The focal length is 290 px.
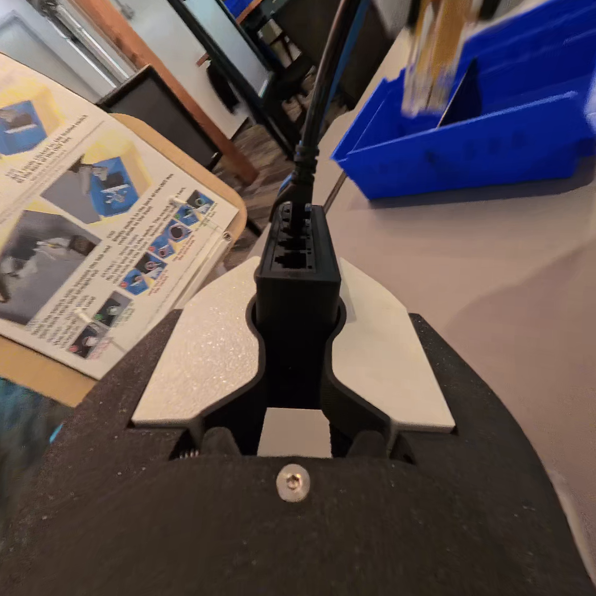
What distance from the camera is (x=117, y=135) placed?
0.37 metres

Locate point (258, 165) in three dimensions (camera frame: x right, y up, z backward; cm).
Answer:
(-47.4, 159.6, -335.0)

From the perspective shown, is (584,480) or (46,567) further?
(584,480)

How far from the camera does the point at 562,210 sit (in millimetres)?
293

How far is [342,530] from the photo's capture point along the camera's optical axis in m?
0.05

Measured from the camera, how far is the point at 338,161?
17.10 inches

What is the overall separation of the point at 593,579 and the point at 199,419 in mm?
256

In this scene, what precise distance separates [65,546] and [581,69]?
603mm

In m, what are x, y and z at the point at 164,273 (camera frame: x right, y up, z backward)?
(-0.175, 0.036, -0.381)

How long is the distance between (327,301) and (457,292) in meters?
0.28

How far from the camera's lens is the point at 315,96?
87mm

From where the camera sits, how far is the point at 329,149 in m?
0.71

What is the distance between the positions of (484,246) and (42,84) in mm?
578

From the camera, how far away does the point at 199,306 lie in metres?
0.10

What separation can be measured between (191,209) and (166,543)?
41.7cm

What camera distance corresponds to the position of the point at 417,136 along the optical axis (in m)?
0.34

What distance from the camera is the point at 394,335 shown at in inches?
3.42

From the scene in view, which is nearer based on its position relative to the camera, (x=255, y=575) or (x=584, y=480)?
(x=255, y=575)

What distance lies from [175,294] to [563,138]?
0.45 meters

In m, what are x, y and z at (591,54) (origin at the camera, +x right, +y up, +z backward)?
(0.362, 0.303, -0.339)

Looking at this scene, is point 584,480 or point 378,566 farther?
point 584,480
